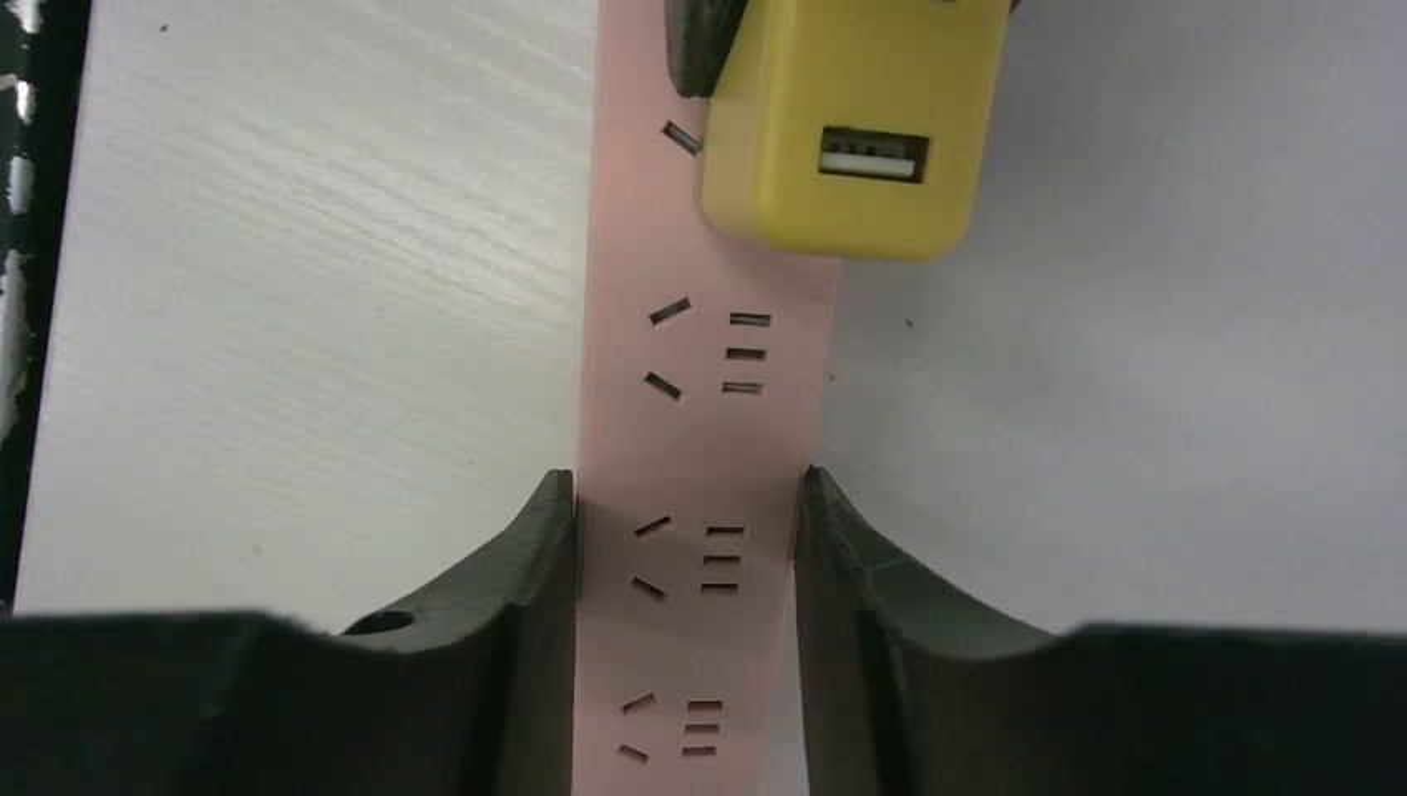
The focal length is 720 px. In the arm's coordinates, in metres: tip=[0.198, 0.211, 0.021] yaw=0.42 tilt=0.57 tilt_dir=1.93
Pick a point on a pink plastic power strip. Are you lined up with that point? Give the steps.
Pink plastic power strip: pixel (705, 305)
Where the gripper would land: (692, 481)
Error right in the picture ≈ 0.001 m
Error up in the picture ≈ 0.040 m
Picture right, in the arm's axes = (cos(yaw), sin(yaw)) = (cos(0.42), sin(0.42)) = (0.913, 0.408)
Picture up, in the arm's axes = (-sin(yaw), cos(yaw)) = (-0.408, 0.913)
Move = error right × picture right + error up × picture up = 0.001 × (0.913, 0.408) + 0.040 × (-0.408, 0.913) = (-0.015, 0.037) m
Target = tip + move = (0.198, 0.211) + (-0.015, 0.037) = (0.183, 0.248) m
Distance to move = √((-0.015)² + 0.037²) = 0.040 m
Lined up (within 0.02 m)? 0.040 ≥ 0.02, so no
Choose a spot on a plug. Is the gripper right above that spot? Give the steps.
Plug: pixel (856, 82)
Where the gripper would land: (692, 481)
Error right in the picture ≈ 0.015 m
Error up in the picture ≈ 0.071 m
Picture right, in the arm's axes = (cos(yaw), sin(yaw)) = (cos(0.42), sin(0.42)) = (0.913, 0.408)
Picture up, in the arm's axes = (-sin(yaw), cos(yaw)) = (-0.408, 0.913)
Move = error right × picture right + error up × picture up = 0.015 × (0.913, 0.408) + 0.071 × (-0.408, 0.913) = (-0.015, 0.071) m
Target = tip + move = (0.198, 0.211) + (-0.015, 0.071) = (0.183, 0.282) m
Distance to move = √((-0.015)² + 0.071²) = 0.073 m
Lined up (within 0.02 m)? 0.073 ≥ 0.02, so no
